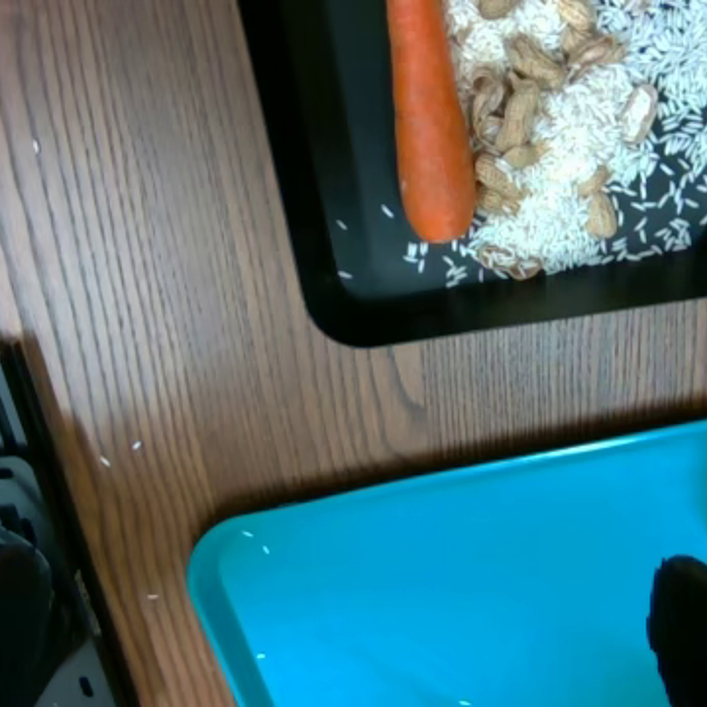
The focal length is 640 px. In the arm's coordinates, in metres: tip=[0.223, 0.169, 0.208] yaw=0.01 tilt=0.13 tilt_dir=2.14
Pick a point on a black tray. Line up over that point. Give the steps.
Black tray: pixel (319, 50)
Where the gripper would land: (381, 271)
Gap right in the picture ≈ -0.028 m
Gap up in the picture ≈ 0.093 m
Picture right, in the arm's axes = (cos(yaw), sin(yaw)) = (cos(0.01), sin(0.01)) = (1.000, 0.010)
Picture up, in the arm's axes = (-sin(yaw), cos(yaw)) = (-0.010, 1.000)
Move = gap right × picture right + gap up × picture up = -0.028 × (1.000, 0.010) + 0.093 × (-0.010, 1.000) = (-0.029, 0.093) m
Goal = tip + move = (0.223, 0.169) + (-0.029, 0.093) = (0.194, 0.262) m
Length of the move = √((-0.029)² + 0.093²) = 0.097 m
Lined up before moving (within 0.02 m)? 0.097 ≥ 0.02, so no
